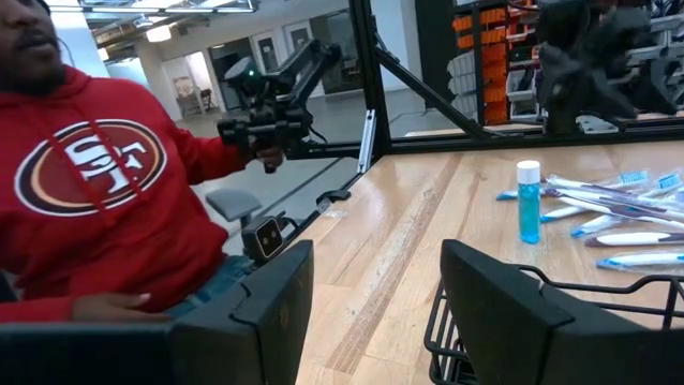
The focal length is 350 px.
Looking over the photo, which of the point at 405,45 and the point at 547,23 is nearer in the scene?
the point at 547,23

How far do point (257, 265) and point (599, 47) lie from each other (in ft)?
1.786

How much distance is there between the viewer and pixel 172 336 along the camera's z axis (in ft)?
0.116

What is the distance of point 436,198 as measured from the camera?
1.778 feet

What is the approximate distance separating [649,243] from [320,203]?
17.49 inches

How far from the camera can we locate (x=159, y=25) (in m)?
4.438

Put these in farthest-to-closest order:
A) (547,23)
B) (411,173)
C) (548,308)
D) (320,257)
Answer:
(411,173) → (547,23) → (320,257) → (548,308)

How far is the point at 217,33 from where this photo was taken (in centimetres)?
455.6

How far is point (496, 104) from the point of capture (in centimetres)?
251.6

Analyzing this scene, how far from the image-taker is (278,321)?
69 mm

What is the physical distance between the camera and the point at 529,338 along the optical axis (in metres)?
0.062

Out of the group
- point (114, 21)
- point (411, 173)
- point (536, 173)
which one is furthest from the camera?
point (114, 21)

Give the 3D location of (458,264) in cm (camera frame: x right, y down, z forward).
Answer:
(3.0, 1.9, 9.0)

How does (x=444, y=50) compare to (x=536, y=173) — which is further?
(x=444, y=50)

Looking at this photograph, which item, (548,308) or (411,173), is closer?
(548,308)

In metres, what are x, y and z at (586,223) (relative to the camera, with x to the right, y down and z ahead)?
(0.278, 0.035, 0.388)

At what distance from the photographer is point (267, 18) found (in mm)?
4573

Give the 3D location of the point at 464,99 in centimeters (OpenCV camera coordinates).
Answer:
(95.1, -72.2, 266.8)

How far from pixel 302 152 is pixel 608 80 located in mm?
650

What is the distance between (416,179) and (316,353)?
0.397 m

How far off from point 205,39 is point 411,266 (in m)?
5.044

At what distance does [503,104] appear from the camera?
2.455 metres

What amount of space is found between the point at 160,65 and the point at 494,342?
5374 mm
